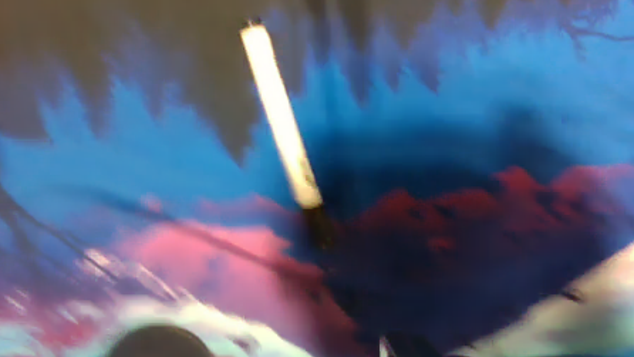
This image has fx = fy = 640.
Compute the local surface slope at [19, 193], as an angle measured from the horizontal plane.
about 0°
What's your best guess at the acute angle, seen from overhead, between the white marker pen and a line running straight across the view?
about 73°
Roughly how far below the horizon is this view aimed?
about 77°
